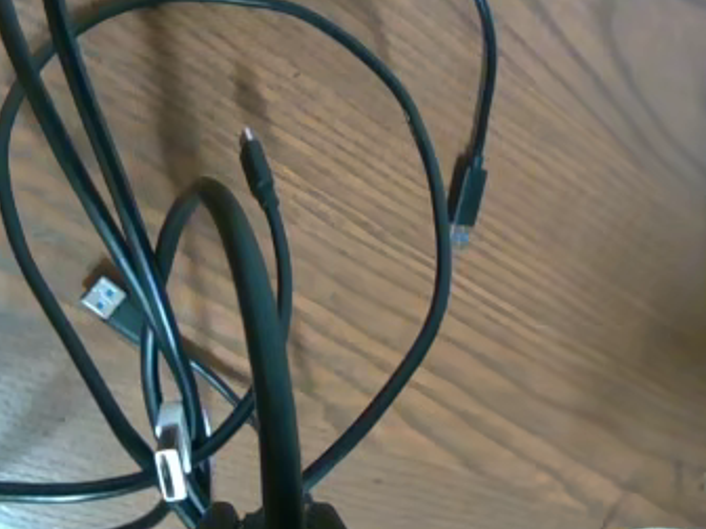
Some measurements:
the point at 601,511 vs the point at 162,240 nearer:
The point at 162,240.
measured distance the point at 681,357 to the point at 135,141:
36.0 cm.
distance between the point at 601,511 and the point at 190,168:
33.6 cm.
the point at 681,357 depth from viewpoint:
44.6 cm.
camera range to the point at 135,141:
24.9 cm.
